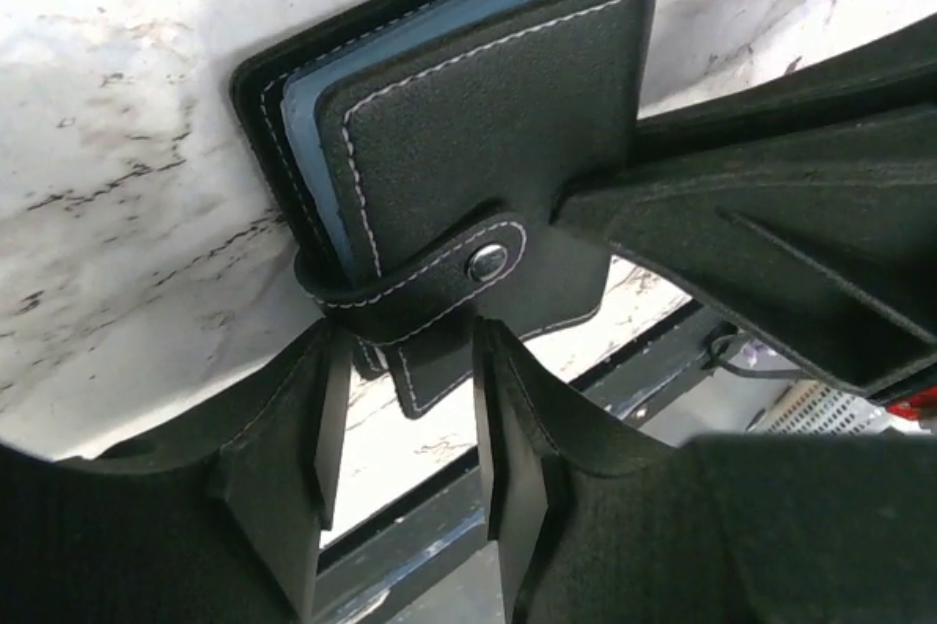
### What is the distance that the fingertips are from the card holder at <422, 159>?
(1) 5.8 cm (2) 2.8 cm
(1)

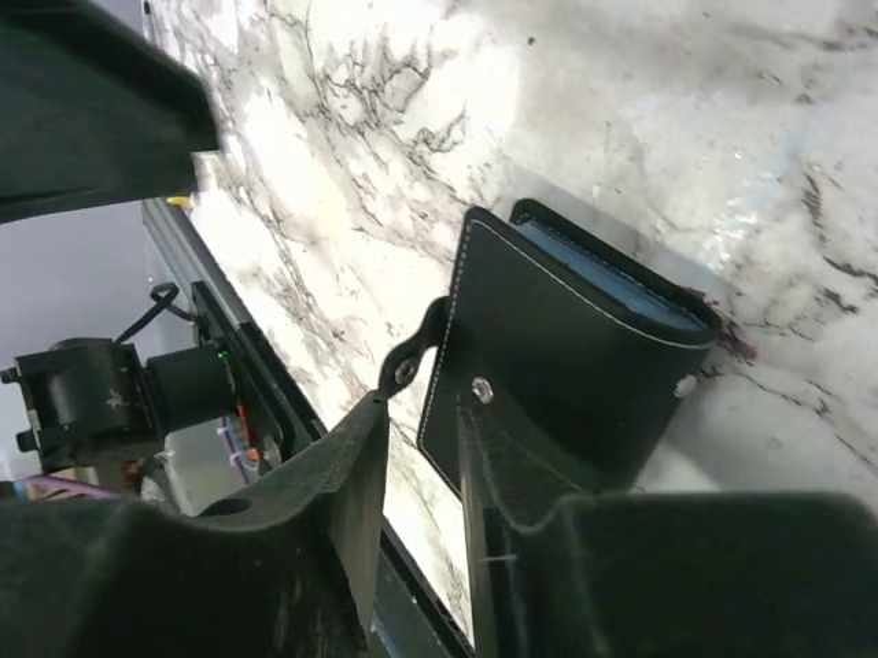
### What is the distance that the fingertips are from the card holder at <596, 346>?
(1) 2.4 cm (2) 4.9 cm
(2)

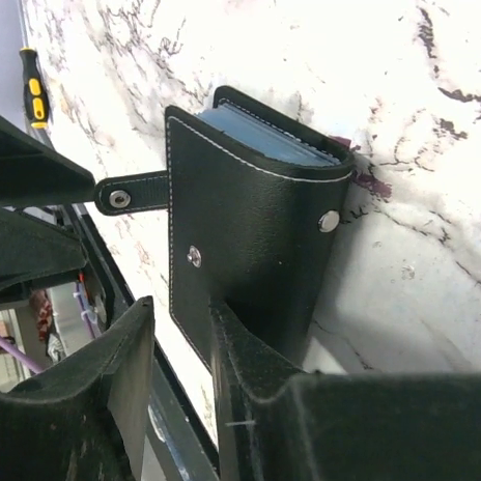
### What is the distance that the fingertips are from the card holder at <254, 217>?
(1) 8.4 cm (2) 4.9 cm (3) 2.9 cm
(2)

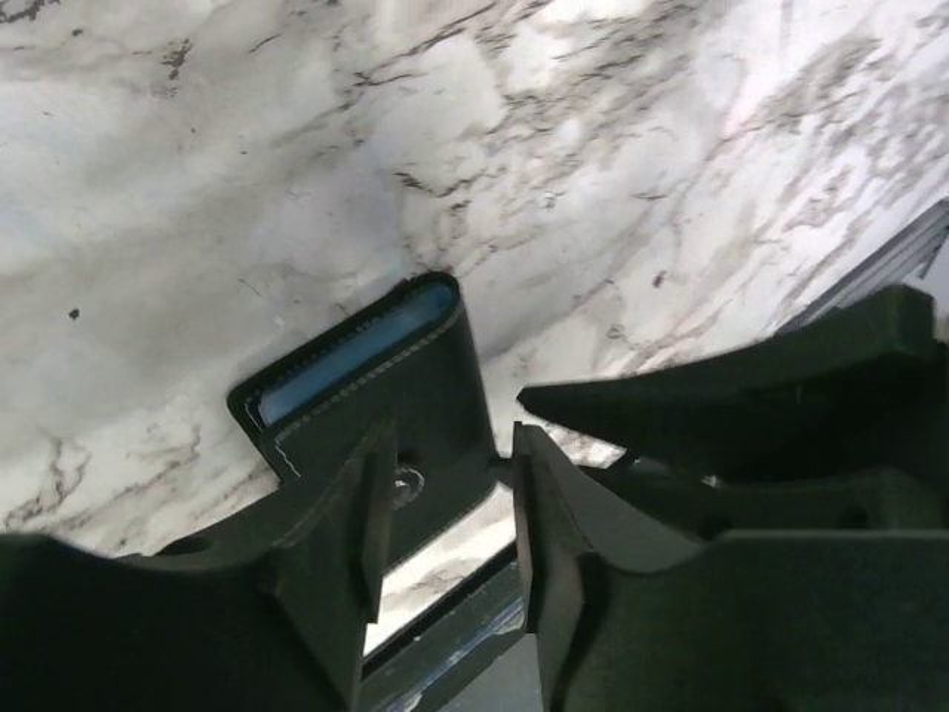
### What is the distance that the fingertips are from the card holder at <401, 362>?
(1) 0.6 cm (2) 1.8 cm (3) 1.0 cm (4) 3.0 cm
(4)

